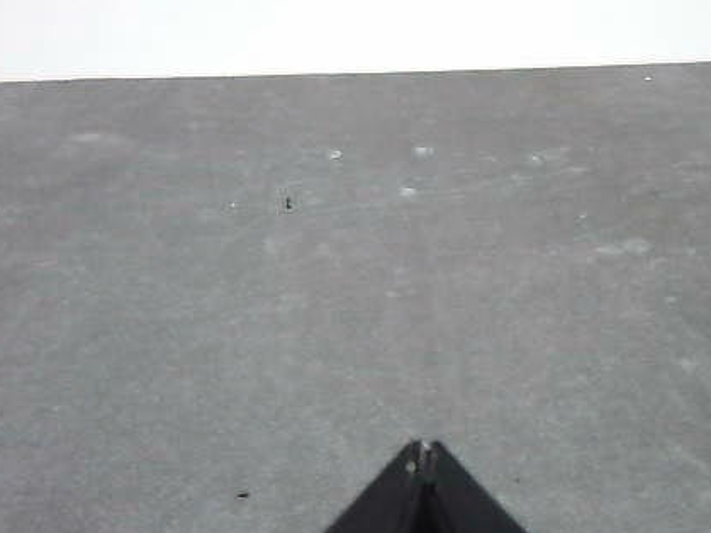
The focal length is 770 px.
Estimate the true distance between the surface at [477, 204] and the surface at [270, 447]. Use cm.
Approximately 24.0cm.
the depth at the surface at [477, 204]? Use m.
I'd say 0.483m.
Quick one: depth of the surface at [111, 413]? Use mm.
Roughly 323mm.
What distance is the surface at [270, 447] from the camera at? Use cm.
It's 30.0cm away.
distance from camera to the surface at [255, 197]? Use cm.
I'd say 50.4cm.
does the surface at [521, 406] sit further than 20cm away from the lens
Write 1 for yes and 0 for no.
1
